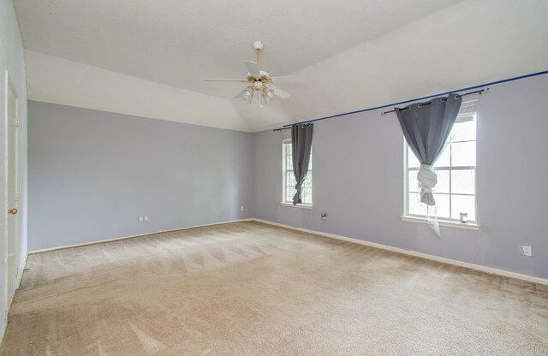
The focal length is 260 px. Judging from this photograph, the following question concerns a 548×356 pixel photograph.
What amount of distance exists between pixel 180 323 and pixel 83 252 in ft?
10.4

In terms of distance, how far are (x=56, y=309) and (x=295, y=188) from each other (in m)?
4.60

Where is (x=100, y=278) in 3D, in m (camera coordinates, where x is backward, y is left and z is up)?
(-3.29, 2.20, -1.28)

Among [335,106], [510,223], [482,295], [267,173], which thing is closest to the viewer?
[482,295]

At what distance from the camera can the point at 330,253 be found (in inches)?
169

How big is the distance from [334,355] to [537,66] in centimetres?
393

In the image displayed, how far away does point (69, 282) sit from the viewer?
10.4ft

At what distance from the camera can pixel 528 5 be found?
2.53 m

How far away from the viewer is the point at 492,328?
223 centimetres

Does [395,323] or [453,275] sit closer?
[395,323]

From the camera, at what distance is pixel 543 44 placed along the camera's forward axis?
284cm

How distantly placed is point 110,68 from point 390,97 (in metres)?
4.68

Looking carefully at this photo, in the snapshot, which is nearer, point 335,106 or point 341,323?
point 341,323

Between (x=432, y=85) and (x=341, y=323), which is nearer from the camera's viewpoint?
(x=341, y=323)

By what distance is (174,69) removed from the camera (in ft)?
14.0

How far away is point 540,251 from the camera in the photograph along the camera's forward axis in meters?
3.13

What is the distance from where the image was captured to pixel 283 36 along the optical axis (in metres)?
3.22

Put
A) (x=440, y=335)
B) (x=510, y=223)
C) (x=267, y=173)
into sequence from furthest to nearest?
(x=267, y=173)
(x=510, y=223)
(x=440, y=335)

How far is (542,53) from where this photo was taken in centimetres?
293

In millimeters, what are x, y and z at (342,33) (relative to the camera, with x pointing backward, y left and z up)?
(-3180, -846, 1770)

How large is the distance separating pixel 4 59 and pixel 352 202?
16.3 ft

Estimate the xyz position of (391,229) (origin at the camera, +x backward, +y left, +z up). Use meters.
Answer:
(-4.48, -2.04, -0.90)

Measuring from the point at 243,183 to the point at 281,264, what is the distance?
3792mm
